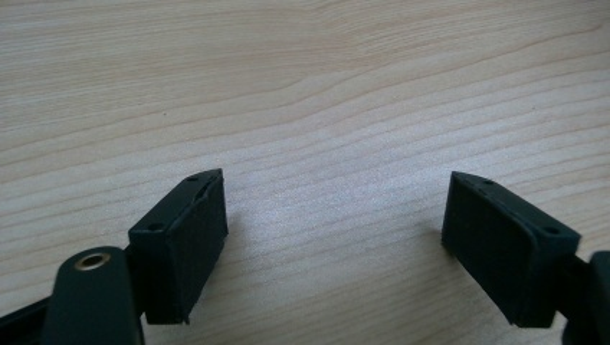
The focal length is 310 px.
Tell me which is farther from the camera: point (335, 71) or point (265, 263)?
point (335, 71)

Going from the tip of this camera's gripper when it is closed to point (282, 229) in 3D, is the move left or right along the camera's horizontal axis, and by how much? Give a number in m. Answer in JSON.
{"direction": "left", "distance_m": 0.017}

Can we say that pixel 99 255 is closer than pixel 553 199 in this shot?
Yes

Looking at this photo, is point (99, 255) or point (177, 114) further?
point (177, 114)

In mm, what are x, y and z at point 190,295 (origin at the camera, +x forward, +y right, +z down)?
(69, -26, 27)

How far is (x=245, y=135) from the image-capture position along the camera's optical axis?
124 mm

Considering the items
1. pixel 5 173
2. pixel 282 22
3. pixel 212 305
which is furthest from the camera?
pixel 282 22

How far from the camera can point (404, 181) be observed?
115 mm

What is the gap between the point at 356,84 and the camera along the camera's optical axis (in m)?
0.139

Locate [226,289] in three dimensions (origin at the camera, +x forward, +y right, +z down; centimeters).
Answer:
(9.6, -2.4, 3.6)

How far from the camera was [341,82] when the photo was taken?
0.455ft

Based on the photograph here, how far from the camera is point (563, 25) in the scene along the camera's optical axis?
160 millimetres

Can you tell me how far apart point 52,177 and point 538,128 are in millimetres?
191

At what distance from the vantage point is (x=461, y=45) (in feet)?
0.497

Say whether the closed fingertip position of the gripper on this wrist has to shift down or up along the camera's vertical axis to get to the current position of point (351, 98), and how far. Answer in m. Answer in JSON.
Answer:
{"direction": "up", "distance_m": 0.040}

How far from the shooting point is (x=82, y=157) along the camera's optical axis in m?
0.119

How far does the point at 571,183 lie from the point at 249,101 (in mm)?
128

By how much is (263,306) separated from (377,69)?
0.362 ft

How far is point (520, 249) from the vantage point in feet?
0.208

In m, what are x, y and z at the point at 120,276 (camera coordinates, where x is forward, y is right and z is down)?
(0.055, -0.033, 0.018)

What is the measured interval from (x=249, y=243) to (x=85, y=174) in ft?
0.224

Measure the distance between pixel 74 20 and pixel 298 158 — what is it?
14.1cm

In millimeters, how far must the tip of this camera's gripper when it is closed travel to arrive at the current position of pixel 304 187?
10

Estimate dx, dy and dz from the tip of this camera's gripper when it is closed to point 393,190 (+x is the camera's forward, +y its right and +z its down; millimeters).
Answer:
(0, 22, -1)

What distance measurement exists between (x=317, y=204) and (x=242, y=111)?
0.052m

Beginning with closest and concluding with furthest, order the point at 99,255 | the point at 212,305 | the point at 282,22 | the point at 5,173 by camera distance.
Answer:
the point at 99,255 < the point at 212,305 < the point at 5,173 < the point at 282,22

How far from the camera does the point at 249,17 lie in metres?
0.160
